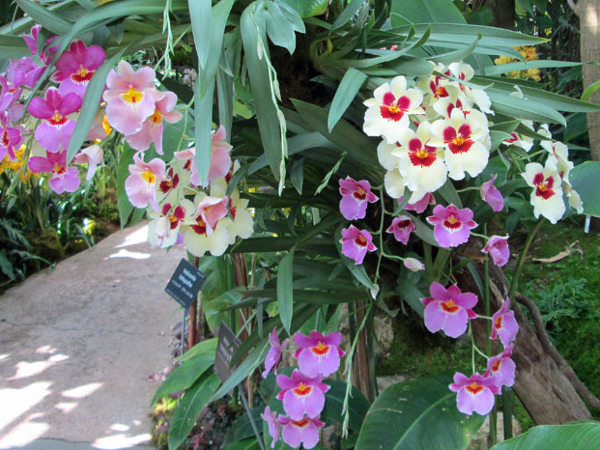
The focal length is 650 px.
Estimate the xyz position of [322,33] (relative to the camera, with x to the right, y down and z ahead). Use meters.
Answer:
(0.03, -0.29, 0.96)

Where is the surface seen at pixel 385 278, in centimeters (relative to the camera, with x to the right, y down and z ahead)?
(15, 9, 113)

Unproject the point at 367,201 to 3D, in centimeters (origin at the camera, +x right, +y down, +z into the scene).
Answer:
(10, -4, 96)

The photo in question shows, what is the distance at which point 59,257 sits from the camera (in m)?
4.31

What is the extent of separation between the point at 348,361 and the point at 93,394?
2.15 metres

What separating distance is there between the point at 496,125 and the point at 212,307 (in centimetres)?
83

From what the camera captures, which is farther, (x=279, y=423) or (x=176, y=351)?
(x=176, y=351)

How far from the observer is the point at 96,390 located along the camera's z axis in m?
2.89

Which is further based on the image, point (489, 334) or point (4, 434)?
point (4, 434)

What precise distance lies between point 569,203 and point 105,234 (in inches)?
165

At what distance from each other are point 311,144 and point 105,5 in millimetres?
325

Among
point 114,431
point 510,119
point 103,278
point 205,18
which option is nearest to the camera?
point 205,18

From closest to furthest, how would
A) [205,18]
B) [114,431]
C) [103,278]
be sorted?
[205,18]
[114,431]
[103,278]

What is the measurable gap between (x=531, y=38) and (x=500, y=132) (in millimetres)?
198

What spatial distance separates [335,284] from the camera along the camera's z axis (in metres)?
1.08

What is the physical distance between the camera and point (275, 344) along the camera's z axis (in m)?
1.07

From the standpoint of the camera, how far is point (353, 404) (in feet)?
4.56

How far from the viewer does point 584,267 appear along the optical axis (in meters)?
2.31

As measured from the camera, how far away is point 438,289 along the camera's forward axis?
3.14 feet

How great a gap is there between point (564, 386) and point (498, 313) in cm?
36

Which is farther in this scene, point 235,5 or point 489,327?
point 489,327

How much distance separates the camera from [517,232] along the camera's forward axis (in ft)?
9.04

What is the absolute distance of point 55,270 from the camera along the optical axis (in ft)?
13.6
